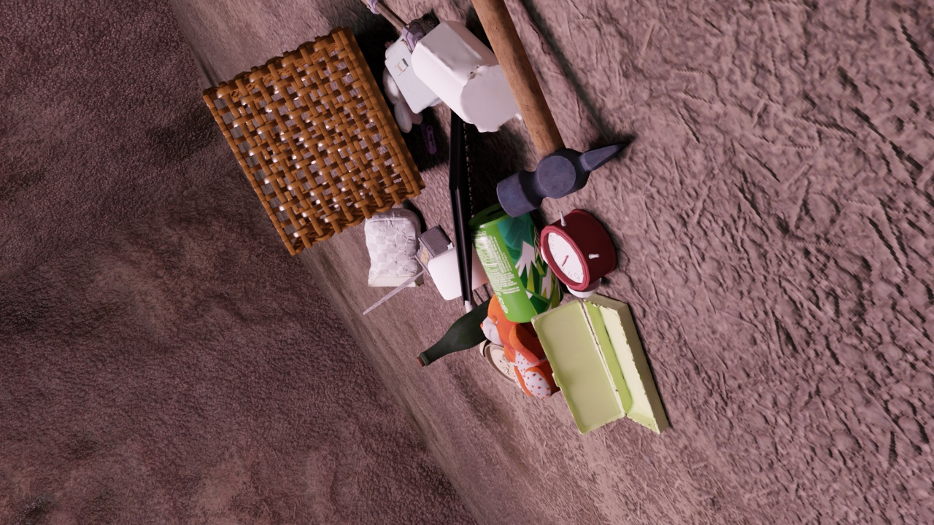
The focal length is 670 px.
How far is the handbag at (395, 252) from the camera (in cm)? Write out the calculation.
Endpoints: (392, 207), (392, 286)
Actual span ≈ 15.4 cm
Span in pixels = 286 − 207 = 79 px
Distance from the camera = focal length × actual span / span in pixels = 670 × 15.4 / 79 = 130.6 cm
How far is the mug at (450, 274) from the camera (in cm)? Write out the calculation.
Endpoints: (434, 283), (479, 261)
Actual span ≈ 8.1 cm
Span in pixels = √((479 − 434)² + (283 − 261)²) = 50 px
Distance from the camera = focal length × actual span / span in pixels = 670 × 8.1 / 50 = 108.5 cm
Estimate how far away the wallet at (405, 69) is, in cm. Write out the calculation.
Endpoints: (414, 20), (417, 113)
Actual span ≈ 12.0 cm
Span in pixels = √((417 − 414)² + (113 − 20)²) = 93 px
Distance from the camera = focal length × actual span / span in pixels = 670 × 12.0 / 93 = 86.5 cm
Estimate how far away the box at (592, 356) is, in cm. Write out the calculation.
Endpoints: (603, 295), (649, 429)
Actual span ≈ 17.6 cm
Span in pixels = √((649 − 603)² + (429 − 295)²) = 142 px
Distance from the camera = focal length × actual span / span in pixels = 670 × 17.6 / 142 = 83.0 cm
